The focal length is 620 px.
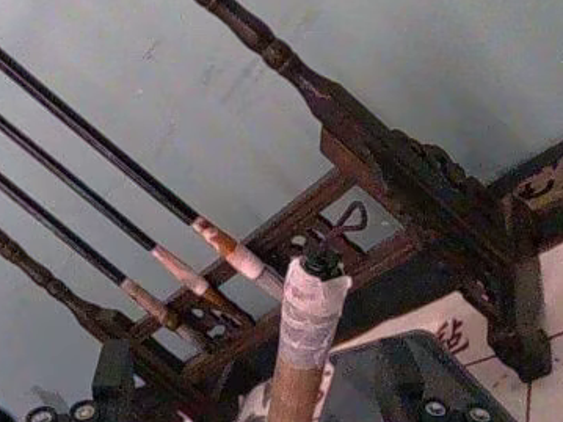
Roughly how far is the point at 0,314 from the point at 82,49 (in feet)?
1.49

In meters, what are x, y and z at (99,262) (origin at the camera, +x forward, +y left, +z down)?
(0.370, 0.111, 0.031)

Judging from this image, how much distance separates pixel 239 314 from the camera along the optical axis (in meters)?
0.38

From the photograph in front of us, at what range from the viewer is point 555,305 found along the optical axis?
0.28 metres

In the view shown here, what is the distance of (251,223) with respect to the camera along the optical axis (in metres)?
0.50

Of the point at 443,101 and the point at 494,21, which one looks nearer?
the point at 494,21

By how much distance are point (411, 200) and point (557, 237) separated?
0.09 metres

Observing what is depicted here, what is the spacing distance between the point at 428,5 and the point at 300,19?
0.08 meters

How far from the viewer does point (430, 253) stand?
0.886 ft

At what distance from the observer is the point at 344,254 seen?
0.32 meters

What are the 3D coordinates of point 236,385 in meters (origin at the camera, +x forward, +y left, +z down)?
(0.475, 0.035, 0.131)

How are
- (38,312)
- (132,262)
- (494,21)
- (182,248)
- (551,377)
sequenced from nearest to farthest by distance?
(551,377)
(494,21)
(182,248)
(132,262)
(38,312)

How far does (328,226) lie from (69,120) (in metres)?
0.14

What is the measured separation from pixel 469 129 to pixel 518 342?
0.545 feet

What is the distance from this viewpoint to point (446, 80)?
1.219ft

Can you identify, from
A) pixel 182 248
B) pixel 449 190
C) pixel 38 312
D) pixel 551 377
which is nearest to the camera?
pixel 551 377

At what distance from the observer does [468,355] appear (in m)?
0.31

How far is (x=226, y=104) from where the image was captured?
17.03 inches

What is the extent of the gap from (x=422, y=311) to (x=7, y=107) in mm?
368

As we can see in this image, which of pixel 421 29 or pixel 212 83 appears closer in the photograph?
pixel 421 29

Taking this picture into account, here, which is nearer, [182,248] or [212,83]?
[212,83]

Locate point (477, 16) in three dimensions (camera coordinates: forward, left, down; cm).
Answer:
(34.0, -10.7, -10.7)

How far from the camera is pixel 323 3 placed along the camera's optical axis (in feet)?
1.18
